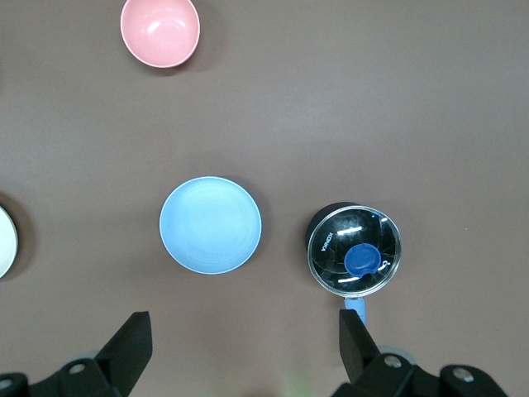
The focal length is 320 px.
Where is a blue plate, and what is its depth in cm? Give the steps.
Position in the image: (210, 218)
Edges: (159, 225), (260, 225)
Apparent size = 260 − 159 = 101 px
Actual size ≈ 19.9 cm
Depth = focal length × actual size / apparent size = 320 × 19.9 / 101 = 63.0 cm
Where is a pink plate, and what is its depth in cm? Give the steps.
Position in the image: (160, 29)
Edges: (121, 33), (199, 33)
Apparent size = 199 − 121 = 78 px
Actual size ≈ 13.8 cm
Depth = focal length × actual size / apparent size = 320 × 13.8 / 78 = 56.6 cm
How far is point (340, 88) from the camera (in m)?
0.619
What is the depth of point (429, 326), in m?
0.692
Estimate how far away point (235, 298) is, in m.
0.681
